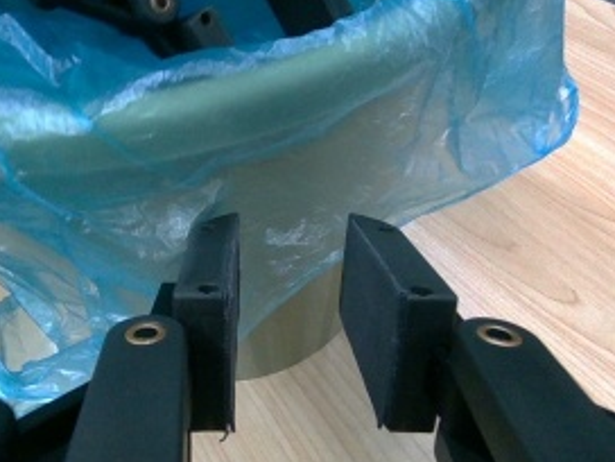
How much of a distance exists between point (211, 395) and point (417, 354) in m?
0.033

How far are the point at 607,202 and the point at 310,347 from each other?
201mm

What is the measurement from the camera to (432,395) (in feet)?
0.267

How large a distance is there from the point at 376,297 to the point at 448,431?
0.078 feet

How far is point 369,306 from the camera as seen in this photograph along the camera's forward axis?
0.299ft

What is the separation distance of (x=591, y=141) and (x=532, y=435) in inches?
13.43

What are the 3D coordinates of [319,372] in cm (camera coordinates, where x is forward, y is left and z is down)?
(25.4, -0.6, 7.2)

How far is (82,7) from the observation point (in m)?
0.083

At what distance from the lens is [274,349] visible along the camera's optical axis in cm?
23.6

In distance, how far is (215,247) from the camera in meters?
0.087

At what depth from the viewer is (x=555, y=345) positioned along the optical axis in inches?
10.35

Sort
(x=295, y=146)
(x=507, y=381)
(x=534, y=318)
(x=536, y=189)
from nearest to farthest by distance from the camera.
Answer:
(x=507, y=381)
(x=295, y=146)
(x=534, y=318)
(x=536, y=189)

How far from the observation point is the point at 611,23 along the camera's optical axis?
0.422 meters

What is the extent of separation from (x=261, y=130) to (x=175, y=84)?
19 millimetres

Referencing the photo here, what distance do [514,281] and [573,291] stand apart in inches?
1.14

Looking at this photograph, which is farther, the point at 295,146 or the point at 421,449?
the point at 421,449

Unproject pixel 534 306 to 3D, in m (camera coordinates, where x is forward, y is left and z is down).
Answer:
(0.275, -0.118, 0.040)

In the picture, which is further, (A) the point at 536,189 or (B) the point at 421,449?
(A) the point at 536,189

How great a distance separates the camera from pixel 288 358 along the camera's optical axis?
9.77 inches

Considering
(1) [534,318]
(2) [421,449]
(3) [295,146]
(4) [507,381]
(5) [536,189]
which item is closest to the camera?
(4) [507,381]

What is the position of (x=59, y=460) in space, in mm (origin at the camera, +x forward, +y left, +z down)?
(60, 32, 30)

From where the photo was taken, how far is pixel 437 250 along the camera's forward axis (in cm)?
29.7

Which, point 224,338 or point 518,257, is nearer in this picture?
point 224,338
